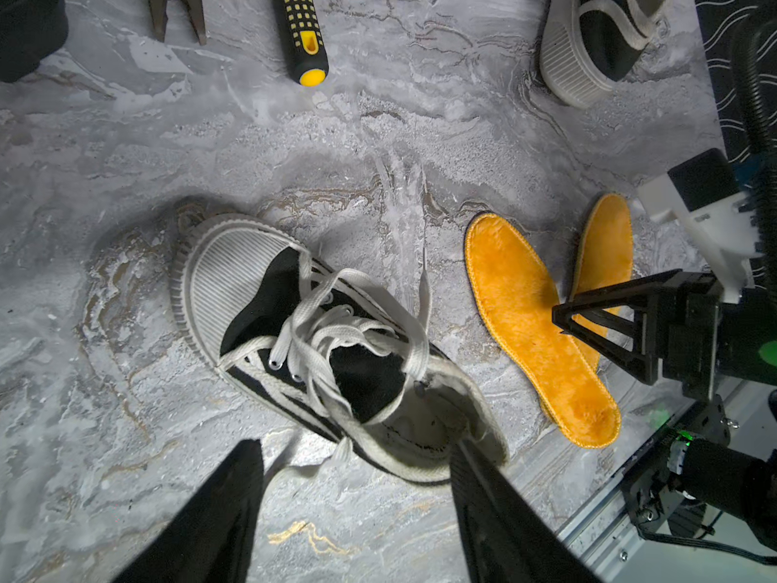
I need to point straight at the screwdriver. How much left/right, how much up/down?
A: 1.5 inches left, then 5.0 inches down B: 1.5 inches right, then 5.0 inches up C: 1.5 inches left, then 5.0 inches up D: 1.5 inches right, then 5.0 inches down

C: 1.5 inches left, then 5.0 inches up

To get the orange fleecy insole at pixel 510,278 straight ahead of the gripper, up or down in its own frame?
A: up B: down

B: down

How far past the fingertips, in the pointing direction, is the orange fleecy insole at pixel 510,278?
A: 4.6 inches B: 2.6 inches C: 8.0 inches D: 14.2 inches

C: 8.0 inches

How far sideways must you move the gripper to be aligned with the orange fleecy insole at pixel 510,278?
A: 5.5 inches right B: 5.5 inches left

A: 5.5 inches right

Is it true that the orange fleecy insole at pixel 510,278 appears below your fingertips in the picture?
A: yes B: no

B: no

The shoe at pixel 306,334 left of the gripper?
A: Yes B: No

A: Yes

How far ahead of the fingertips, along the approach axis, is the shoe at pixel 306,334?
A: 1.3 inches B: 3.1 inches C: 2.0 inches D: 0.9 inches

B: 3.1 inches

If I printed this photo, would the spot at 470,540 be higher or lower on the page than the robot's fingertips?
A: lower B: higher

A: lower

